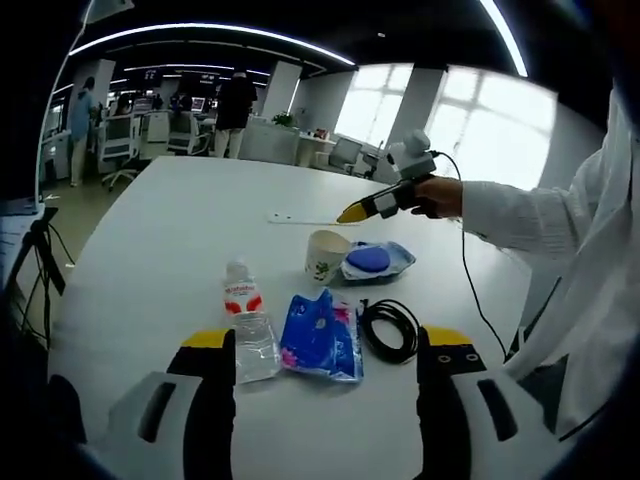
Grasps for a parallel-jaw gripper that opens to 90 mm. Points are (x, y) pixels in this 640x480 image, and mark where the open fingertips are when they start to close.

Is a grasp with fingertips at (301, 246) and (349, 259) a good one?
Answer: Yes

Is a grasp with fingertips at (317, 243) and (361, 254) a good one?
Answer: No

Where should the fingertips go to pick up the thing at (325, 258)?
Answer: [[301, 246], [350, 263]]

